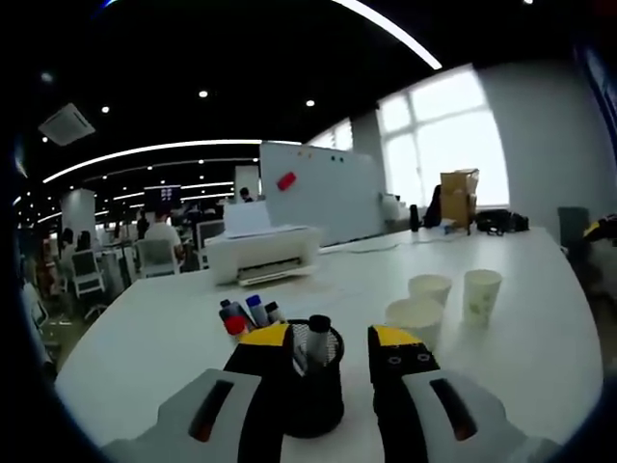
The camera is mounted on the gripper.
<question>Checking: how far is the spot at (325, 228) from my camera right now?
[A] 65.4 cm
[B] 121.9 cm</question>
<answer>B</answer>
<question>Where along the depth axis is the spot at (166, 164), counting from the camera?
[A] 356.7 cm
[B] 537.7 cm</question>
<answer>A</answer>
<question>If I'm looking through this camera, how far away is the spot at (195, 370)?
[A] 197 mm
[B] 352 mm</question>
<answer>A</answer>
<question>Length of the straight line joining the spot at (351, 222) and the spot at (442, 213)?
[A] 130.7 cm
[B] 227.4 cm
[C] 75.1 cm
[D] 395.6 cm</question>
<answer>C</answer>
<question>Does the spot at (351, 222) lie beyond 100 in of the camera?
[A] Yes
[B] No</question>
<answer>B</answer>
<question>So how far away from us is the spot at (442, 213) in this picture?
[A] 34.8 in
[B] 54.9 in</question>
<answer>B</answer>
